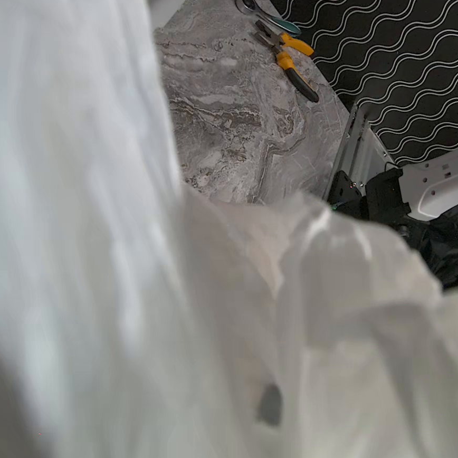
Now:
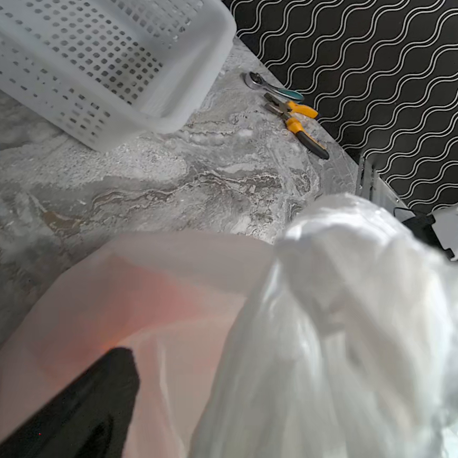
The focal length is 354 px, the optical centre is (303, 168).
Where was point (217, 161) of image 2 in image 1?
[191, 88]
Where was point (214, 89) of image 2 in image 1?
[197, 5]
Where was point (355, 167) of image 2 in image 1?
[345, 114]
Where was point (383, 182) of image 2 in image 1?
[373, 134]
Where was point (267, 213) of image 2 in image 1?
[241, 151]
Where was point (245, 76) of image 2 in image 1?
out of view
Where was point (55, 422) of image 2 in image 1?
on the gripper
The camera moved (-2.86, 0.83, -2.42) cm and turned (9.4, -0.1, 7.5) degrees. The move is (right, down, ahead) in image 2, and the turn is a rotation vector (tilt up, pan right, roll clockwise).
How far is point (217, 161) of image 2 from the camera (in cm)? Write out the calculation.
In image 1: (191, 88)
Lens distortion: small, but non-square pixels can throw off triangulation
Depth ~ 46.9 cm
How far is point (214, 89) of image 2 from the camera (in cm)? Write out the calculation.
In image 1: (197, 5)
Lens distortion: small, but non-square pixels can throw off triangulation
Depth ~ 54.5 cm
